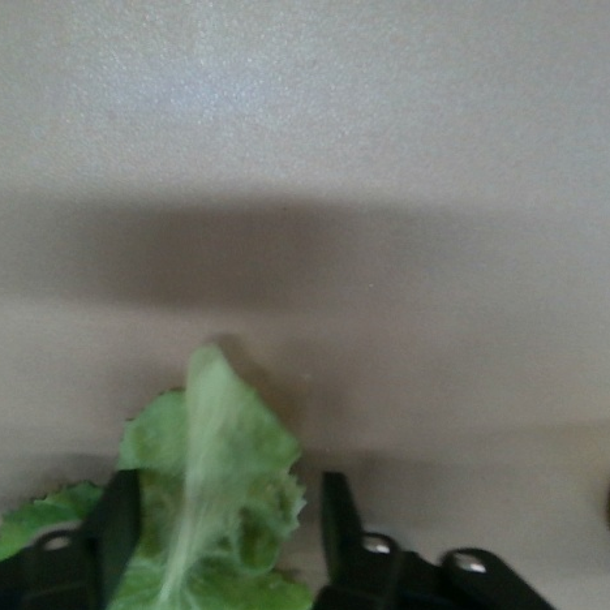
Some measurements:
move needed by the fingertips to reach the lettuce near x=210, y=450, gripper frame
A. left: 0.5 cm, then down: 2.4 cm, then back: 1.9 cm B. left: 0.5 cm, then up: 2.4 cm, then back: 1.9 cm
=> B
